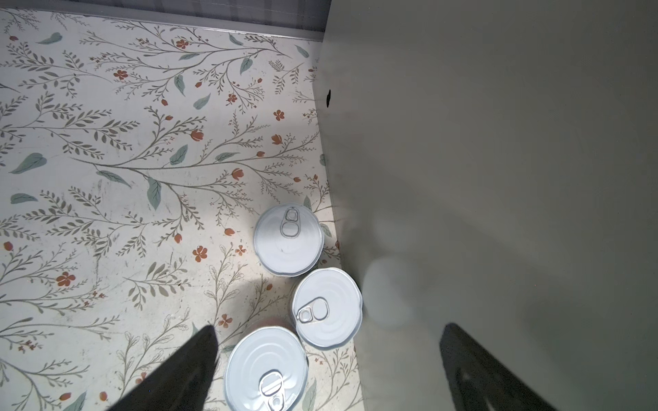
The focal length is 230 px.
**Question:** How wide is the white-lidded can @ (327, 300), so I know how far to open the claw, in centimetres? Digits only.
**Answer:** 7.3

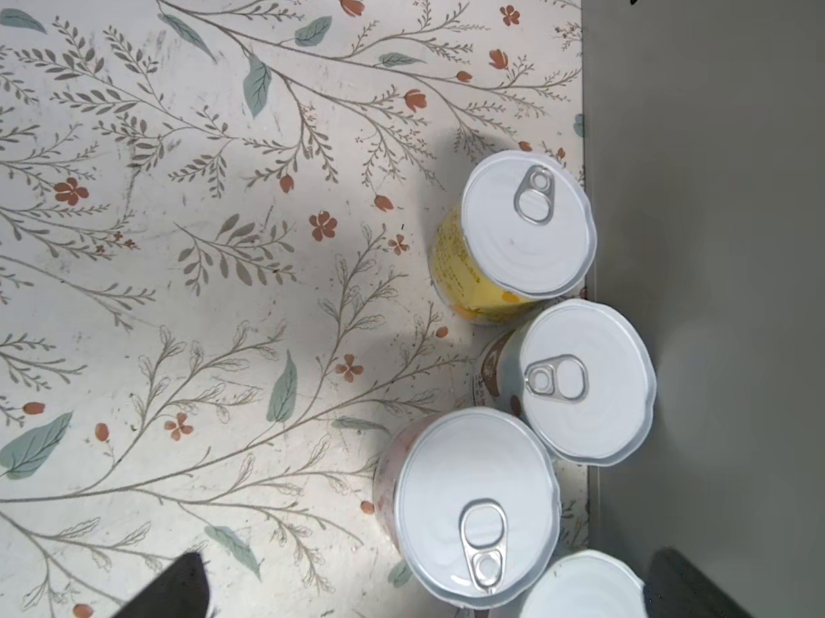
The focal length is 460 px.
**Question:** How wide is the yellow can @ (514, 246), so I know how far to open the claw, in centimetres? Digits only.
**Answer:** 7.3

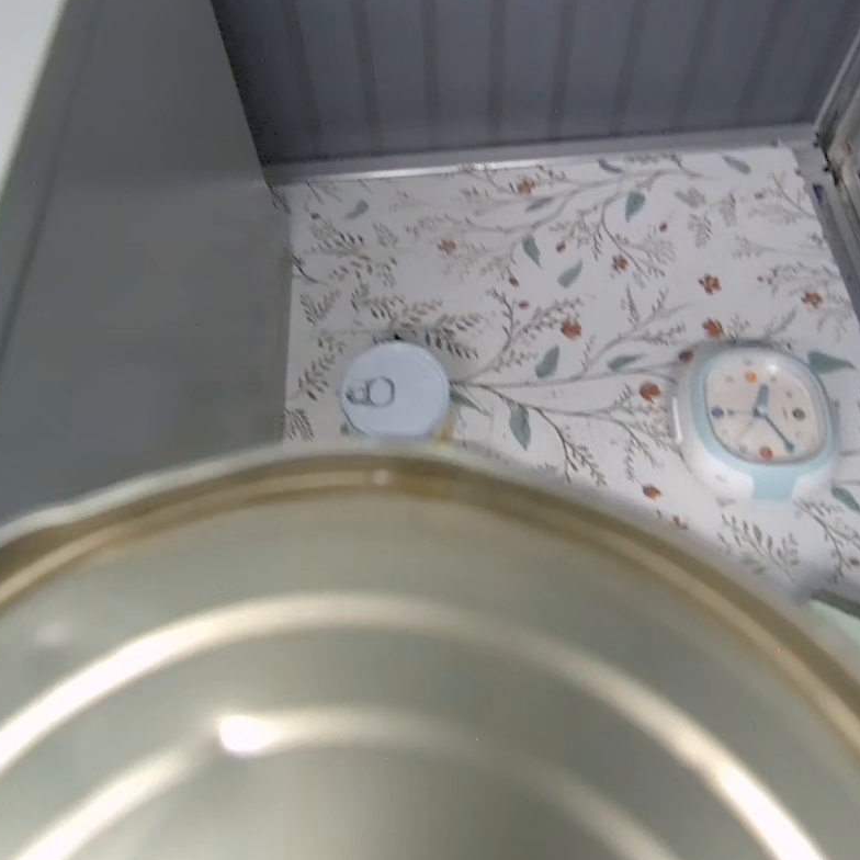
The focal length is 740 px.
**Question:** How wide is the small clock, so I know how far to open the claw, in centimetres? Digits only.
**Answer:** 10.1

